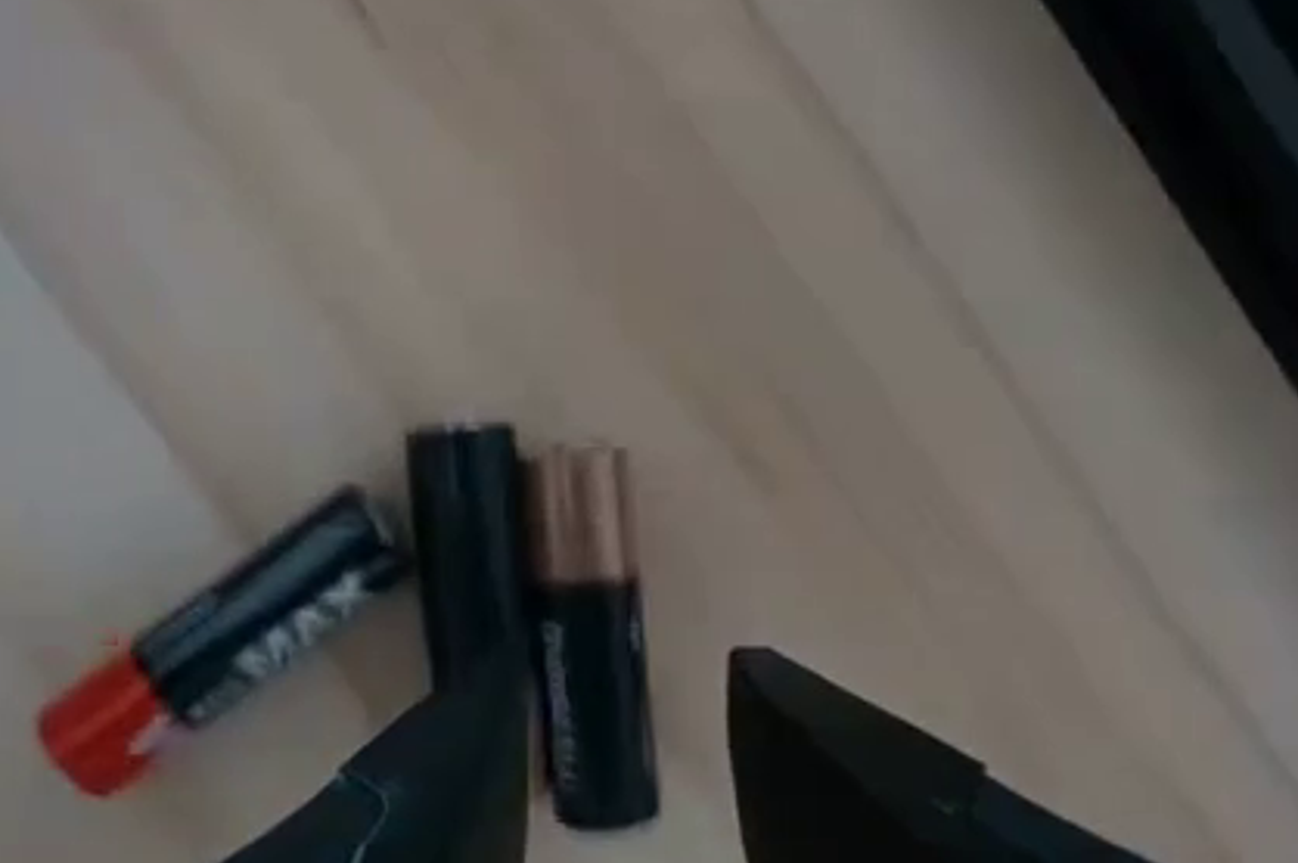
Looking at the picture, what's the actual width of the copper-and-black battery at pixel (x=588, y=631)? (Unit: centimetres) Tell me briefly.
I'd put it at 1.4 cm.

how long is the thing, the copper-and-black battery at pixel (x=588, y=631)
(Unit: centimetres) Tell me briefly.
around 4.8 cm

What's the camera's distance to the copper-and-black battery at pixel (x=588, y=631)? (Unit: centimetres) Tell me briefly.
About 12.6 cm.

